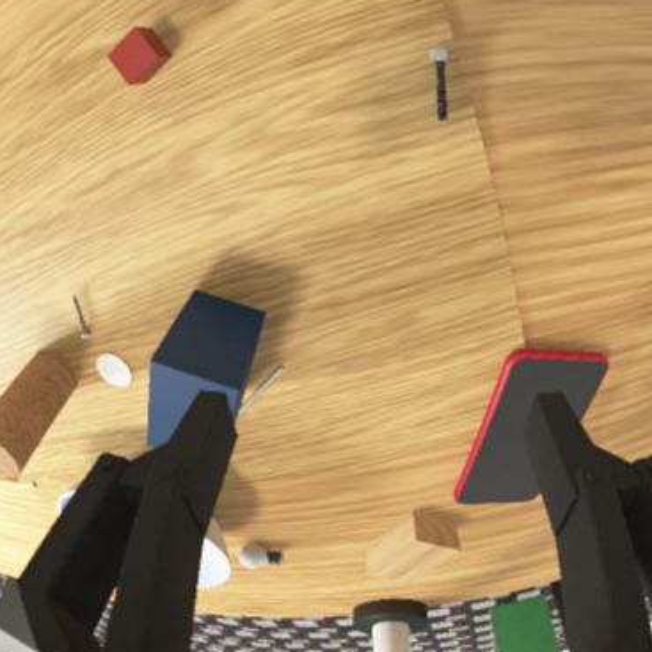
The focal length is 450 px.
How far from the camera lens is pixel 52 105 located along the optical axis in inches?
7.07

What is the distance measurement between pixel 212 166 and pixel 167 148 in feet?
0.079

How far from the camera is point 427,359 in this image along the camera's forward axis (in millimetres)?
245

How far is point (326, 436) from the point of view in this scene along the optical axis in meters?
0.285

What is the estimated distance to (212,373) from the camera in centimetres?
18.5

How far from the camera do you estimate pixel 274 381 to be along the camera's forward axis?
0.858ft

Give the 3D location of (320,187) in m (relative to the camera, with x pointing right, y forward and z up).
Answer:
(-0.003, 0.196, 0.063)

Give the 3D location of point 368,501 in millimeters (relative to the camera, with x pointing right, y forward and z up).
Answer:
(30, 329, -138)

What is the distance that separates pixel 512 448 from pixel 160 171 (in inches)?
10.57

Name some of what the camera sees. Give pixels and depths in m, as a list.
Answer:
- cylinder (25, 413): 0.224 m
- block (201, 359): 0.190 m
- phone (507, 416): 0.256 m
- bolt (84, 329): 0.248 m
- coin (114, 368): 0.266 m

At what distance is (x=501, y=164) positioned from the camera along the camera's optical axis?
184 millimetres

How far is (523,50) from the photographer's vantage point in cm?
15.4

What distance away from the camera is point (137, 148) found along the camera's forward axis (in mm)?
191

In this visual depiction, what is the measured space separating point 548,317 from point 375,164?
130 millimetres
